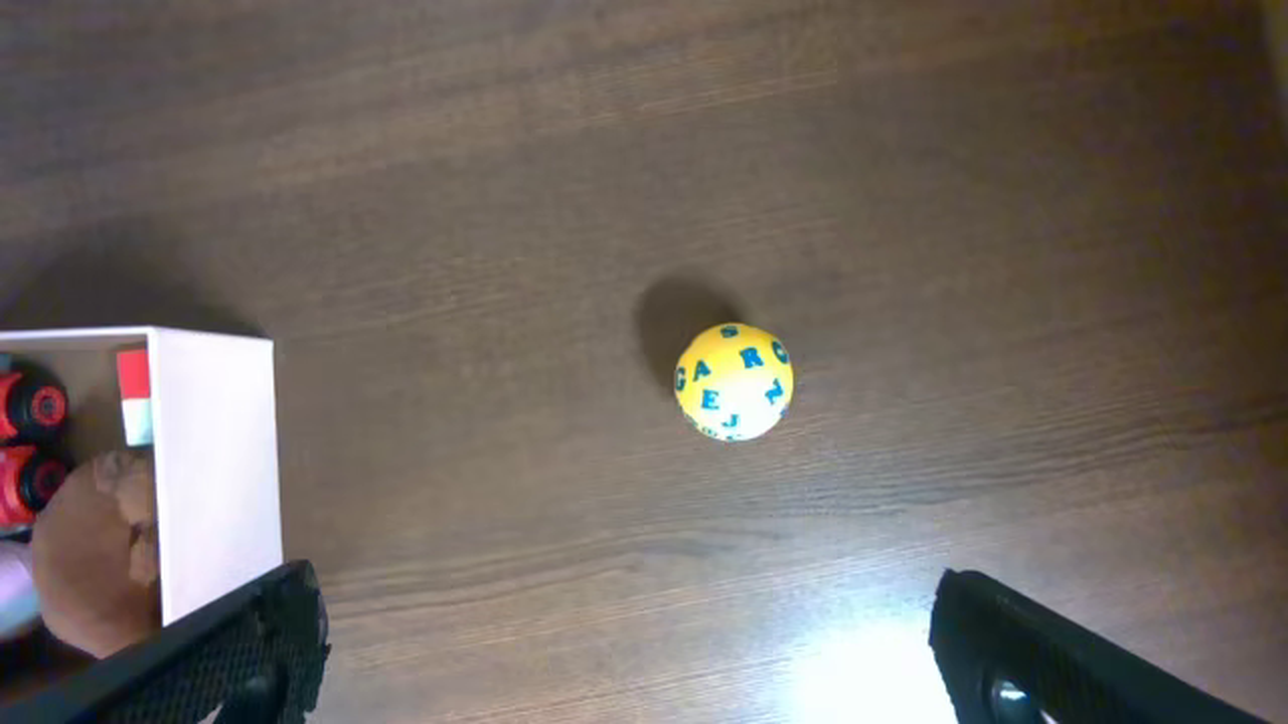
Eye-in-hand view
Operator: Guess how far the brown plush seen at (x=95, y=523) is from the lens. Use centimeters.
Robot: approximately 32 centimeters
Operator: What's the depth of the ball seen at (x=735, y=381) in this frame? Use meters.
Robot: approximately 0.34 meters
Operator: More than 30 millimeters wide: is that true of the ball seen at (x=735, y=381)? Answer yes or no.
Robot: yes
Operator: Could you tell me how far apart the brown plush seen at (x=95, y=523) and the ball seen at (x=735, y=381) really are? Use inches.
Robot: approximately 13 inches
